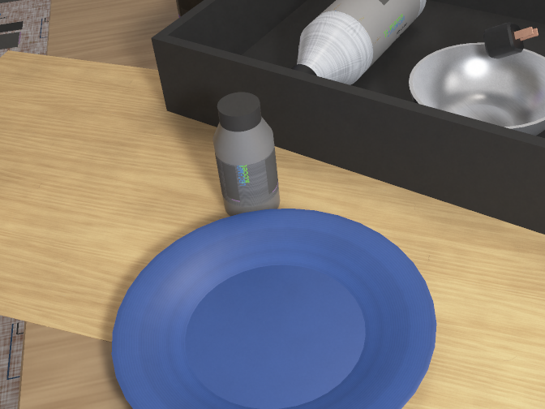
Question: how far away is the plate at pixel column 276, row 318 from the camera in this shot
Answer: Close to 0.495 metres.

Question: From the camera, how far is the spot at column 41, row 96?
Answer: Its depth is about 0.731 metres.

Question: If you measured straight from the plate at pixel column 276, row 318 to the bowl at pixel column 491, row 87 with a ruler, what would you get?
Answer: It's about 0.306 metres.

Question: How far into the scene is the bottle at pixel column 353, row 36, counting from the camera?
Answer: It's roughly 0.649 metres from the lens.

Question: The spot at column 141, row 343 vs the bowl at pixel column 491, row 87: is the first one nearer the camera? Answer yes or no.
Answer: yes

